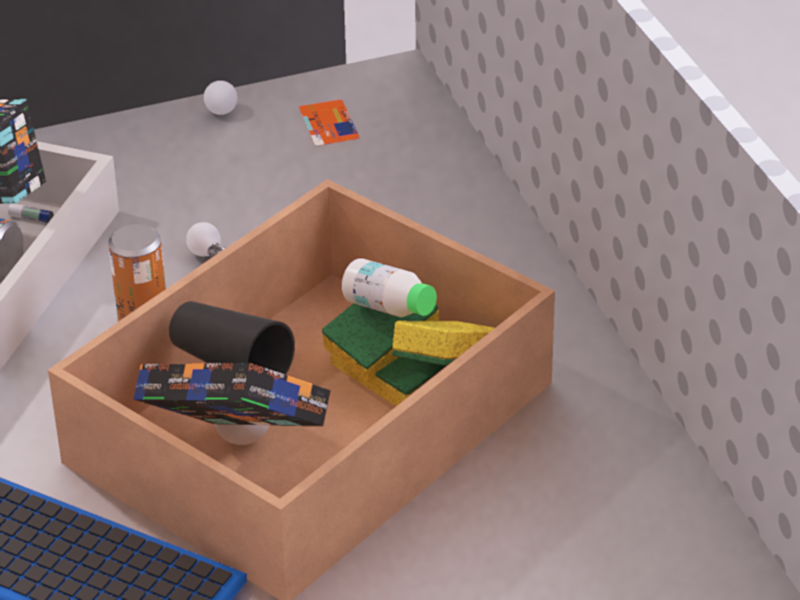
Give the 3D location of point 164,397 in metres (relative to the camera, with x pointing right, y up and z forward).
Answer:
(-0.220, -0.091, 2.115)

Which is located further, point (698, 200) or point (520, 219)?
point (520, 219)

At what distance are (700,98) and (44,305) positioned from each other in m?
0.772

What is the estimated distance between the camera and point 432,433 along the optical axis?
2.159 m

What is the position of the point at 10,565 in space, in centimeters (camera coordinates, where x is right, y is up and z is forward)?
(-36.0, -24.5, 209.5)

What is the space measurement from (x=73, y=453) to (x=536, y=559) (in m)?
0.462

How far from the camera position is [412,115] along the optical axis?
8.839 ft

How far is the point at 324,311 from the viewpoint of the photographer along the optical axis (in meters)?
2.402

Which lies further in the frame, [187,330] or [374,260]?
[374,260]

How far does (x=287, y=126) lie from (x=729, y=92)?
170.5 cm

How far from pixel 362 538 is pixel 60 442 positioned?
31.6 cm

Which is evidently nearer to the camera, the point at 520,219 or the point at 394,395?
the point at 394,395

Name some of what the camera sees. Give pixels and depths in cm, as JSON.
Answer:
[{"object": "sponge", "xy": [435, 340], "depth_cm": 220.2}, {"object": "battery", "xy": [30, 213], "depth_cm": 252.7}]

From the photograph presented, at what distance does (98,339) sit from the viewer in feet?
7.177

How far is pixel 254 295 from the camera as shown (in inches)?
92.65

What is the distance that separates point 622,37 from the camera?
2.175 meters

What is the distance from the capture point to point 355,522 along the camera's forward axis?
211.2cm

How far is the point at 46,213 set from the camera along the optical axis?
2523 mm
